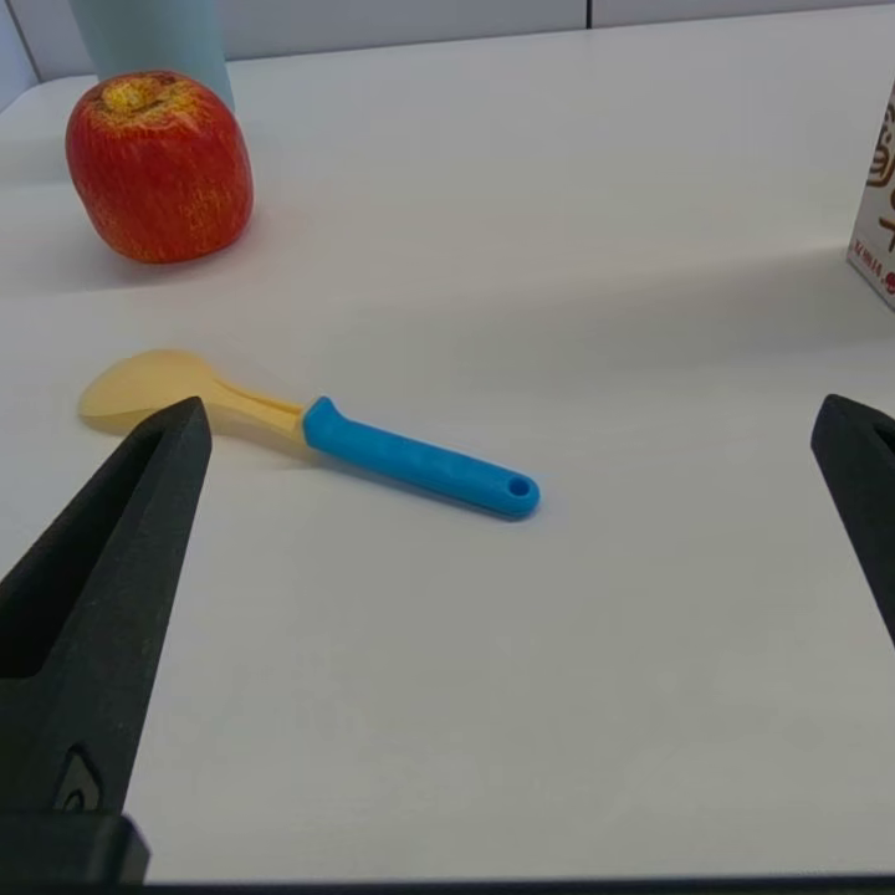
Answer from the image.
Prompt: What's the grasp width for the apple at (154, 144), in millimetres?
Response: Somewhere near 73 millimetres.

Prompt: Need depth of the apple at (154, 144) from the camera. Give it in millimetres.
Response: Roughly 327 millimetres from the viewpoint.

